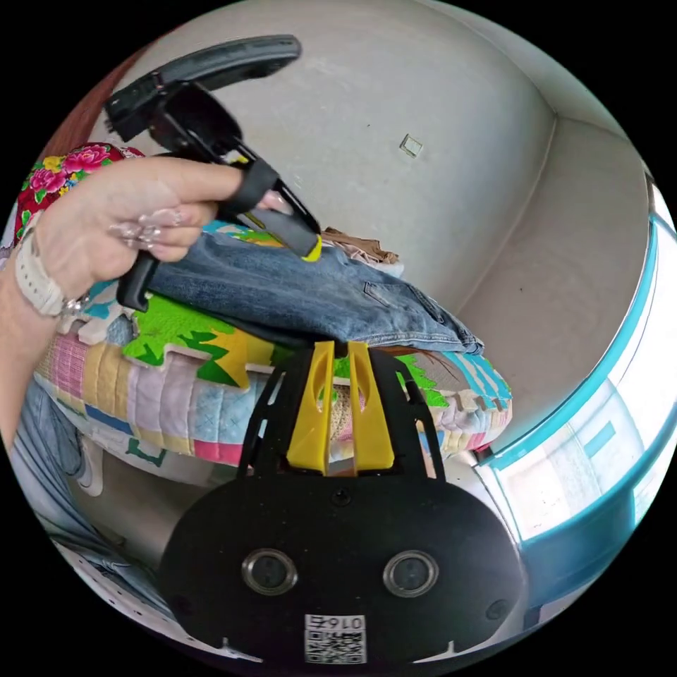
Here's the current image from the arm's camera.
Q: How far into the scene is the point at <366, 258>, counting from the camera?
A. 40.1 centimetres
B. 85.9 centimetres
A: B.
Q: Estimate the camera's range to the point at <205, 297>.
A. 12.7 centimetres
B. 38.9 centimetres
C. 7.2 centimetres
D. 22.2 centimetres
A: D.
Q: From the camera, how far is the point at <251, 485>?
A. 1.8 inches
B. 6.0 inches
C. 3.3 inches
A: A.
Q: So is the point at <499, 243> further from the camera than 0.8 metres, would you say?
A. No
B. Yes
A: B.
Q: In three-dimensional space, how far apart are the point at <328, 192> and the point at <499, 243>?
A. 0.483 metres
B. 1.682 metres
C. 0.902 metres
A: B.
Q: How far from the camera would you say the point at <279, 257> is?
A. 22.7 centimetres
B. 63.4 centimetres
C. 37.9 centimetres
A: C.
